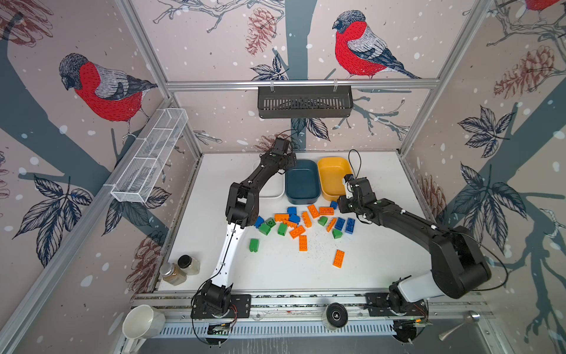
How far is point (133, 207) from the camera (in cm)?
77.7
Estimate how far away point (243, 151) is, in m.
1.273
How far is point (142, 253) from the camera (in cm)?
81.8
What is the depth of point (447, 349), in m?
0.676
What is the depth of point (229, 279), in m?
0.671
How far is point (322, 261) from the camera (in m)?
0.849
